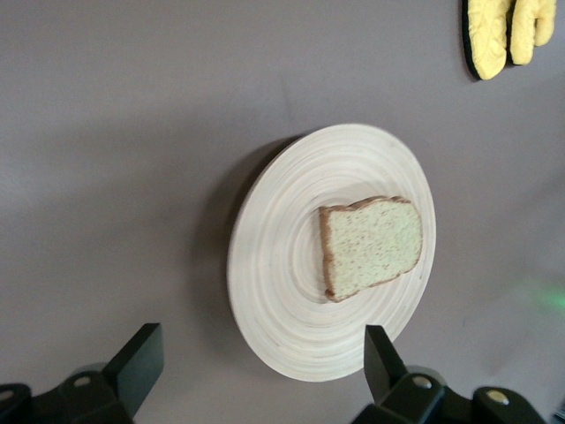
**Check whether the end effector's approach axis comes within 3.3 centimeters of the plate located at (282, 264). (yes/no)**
yes

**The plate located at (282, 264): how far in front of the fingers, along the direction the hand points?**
217 millimeters

